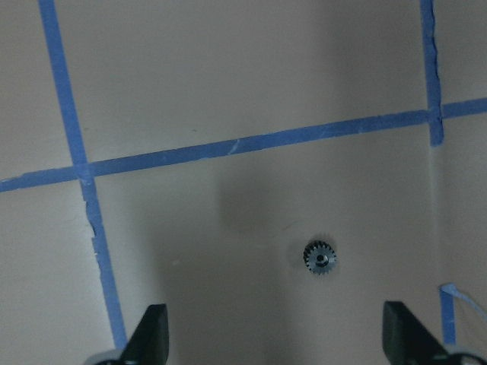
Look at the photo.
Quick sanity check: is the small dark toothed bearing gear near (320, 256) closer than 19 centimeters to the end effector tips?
yes
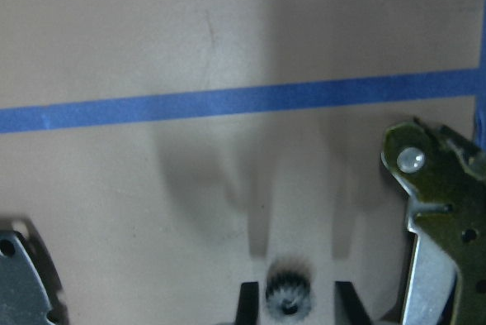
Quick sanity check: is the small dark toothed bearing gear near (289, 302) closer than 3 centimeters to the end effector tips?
yes
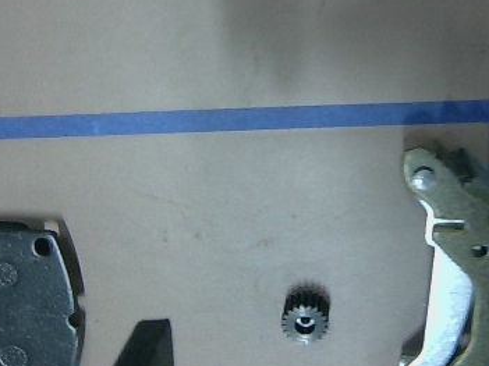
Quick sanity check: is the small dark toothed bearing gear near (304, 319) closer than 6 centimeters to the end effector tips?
no
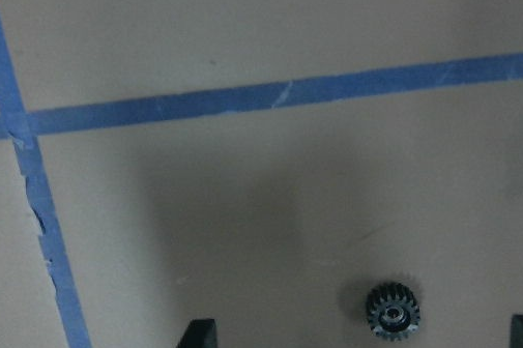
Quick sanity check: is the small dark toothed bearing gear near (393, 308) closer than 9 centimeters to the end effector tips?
yes
